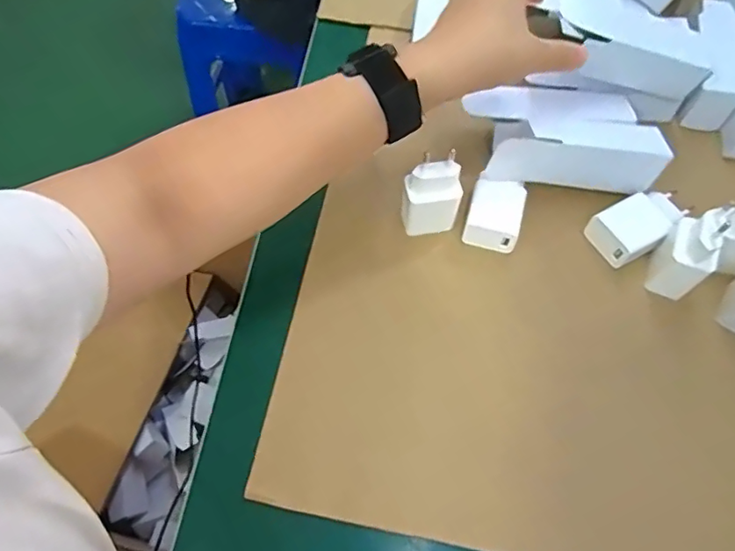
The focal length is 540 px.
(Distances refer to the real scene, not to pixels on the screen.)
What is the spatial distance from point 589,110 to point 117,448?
69.7 cm

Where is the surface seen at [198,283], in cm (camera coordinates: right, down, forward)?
(-26.7, 1.3, 83.8)

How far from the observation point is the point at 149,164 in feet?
0.978

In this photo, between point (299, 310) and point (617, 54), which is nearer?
point (299, 310)

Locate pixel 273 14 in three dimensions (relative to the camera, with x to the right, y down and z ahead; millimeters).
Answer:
(-163, -451, 918)

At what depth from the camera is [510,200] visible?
40.6cm

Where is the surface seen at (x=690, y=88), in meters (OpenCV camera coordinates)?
(0.258, -0.150, 0.437)

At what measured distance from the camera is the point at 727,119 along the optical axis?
1.512 ft

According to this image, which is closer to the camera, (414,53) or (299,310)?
(414,53)

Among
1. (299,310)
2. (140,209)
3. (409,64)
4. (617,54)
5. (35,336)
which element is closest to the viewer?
(35,336)

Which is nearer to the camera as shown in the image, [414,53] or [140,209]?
[140,209]

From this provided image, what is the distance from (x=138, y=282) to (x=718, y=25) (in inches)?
19.92

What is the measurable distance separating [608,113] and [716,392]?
0.223m

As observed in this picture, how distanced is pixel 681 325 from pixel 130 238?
1.256 feet

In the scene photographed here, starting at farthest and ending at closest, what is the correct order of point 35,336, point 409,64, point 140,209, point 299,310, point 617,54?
point 617,54
point 299,310
point 409,64
point 140,209
point 35,336

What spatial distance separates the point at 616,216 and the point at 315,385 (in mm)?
253

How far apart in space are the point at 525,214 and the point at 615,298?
92 mm

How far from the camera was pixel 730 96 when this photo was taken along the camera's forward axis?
445mm

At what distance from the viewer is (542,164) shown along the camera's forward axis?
1.329 feet

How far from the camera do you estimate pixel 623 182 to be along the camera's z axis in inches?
16.52

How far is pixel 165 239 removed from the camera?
1.016 feet

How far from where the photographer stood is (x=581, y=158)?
40.1 cm

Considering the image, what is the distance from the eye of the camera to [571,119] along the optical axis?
1.400ft
